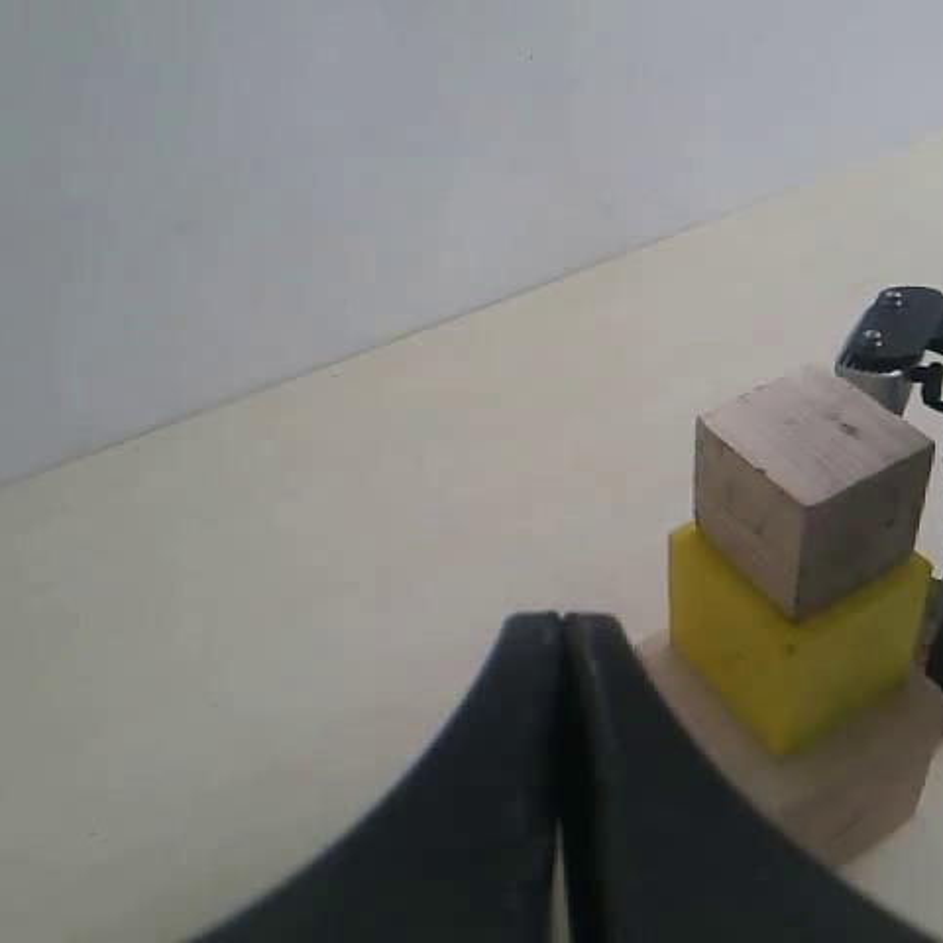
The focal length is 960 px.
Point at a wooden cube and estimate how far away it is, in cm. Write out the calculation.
Location: (810, 476)
Edge pixels: (711, 539), (913, 429)
Span in the image = sqrt((913 - 711)^2 + (539 - 429)^2) = 230 px
True span: about 7.2 cm
Distance = focal length * true span / span in the image = 960 * 7.2 / 230 = 30.1 cm
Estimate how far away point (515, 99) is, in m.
0.649
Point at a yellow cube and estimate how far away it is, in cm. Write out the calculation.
Location: (792, 678)
Edge pixels: (671, 630), (911, 663)
Span in the image = sqrt((911 - 671)^2 + (663 - 630)^2) = 242 px
True span: about 8.3 cm
Distance = focal length * true span / span in the image = 960 * 8.3 / 242 = 32.9 cm
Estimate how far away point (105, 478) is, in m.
0.605
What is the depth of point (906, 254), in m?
0.728
